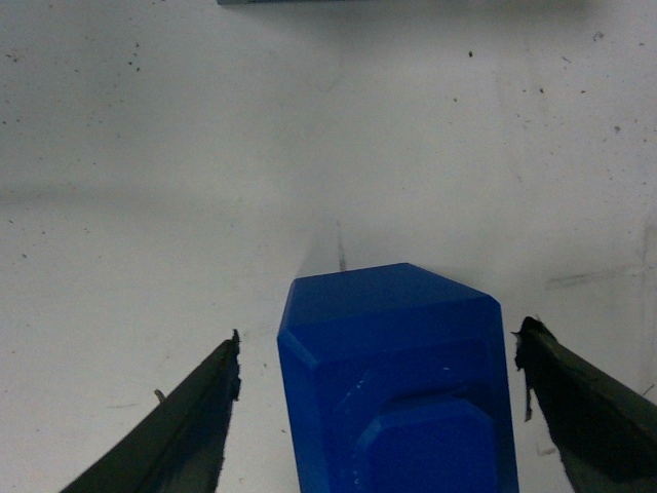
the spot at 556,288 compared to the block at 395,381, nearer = The block at 395,381
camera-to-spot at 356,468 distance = 0.068 metres
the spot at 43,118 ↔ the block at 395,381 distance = 0.142 metres
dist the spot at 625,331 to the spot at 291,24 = 0.171 metres
